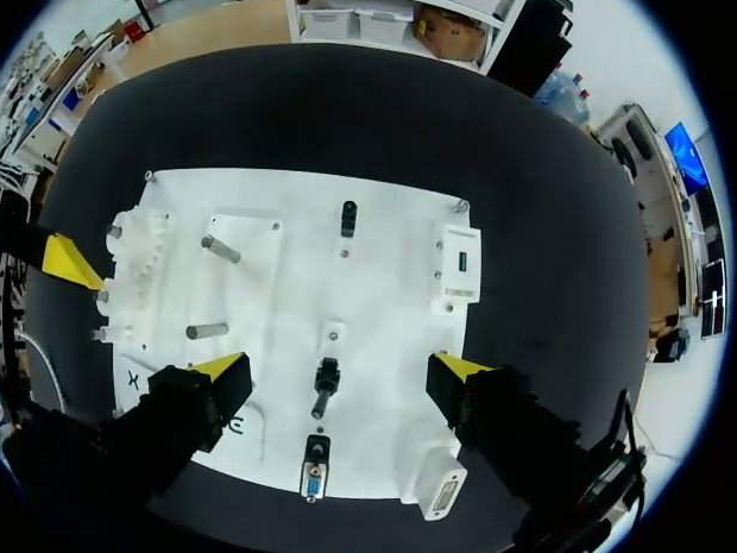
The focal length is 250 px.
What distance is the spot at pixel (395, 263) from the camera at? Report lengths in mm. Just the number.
170
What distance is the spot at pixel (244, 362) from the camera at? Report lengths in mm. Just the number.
94
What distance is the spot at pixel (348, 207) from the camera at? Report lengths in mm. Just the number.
127
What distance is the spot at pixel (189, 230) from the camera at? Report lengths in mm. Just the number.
157
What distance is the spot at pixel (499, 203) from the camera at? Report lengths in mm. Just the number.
194
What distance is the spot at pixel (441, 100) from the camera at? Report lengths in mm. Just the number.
207
